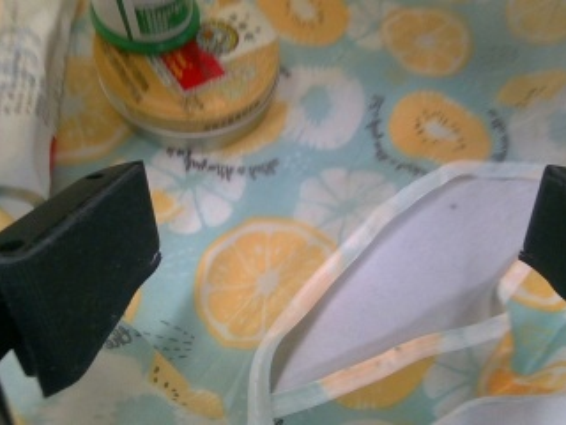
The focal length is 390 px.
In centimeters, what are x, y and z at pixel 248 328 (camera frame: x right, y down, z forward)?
(-1.2, 4.0, 13.4)

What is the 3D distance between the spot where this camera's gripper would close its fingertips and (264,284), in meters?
0.05

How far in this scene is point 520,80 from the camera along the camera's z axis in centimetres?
17.7

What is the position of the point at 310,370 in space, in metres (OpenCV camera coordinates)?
(0.010, 0.056, 0.134)

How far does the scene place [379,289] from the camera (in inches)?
5.79

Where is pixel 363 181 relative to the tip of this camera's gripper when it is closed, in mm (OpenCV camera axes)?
(21, -9, 55)

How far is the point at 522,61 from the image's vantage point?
0.590ft

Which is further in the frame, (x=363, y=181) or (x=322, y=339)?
(x=363, y=181)

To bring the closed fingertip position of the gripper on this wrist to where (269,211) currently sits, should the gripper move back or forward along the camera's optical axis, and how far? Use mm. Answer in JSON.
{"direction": "forward", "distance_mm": 47}

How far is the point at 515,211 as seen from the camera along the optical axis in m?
0.17

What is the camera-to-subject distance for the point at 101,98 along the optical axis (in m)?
0.17

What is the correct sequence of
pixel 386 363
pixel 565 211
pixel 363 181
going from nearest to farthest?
1. pixel 565 211
2. pixel 386 363
3. pixel 363 181

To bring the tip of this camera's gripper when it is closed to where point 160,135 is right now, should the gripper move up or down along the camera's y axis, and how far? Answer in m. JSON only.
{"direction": "up", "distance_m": 0.025}

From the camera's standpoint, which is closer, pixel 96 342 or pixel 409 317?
pixel 96 342

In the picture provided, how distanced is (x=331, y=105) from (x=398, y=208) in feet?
0.18

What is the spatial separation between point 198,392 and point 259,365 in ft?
0.07

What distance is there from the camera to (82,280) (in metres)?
0.07

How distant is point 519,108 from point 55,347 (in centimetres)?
19.9

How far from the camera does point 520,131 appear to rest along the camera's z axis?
6.86 inches

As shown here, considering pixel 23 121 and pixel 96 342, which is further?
pixel 23 121

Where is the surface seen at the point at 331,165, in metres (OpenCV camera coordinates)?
(0.021, -0.020, 0.164)

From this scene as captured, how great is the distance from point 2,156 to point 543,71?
22.5 centimetres

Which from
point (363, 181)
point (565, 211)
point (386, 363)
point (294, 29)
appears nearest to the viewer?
point (565, 211)

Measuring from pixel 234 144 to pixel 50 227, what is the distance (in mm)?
103

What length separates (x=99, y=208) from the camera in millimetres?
73

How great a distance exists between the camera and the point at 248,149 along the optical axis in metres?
0.16

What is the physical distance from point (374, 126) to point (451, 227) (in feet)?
0.19
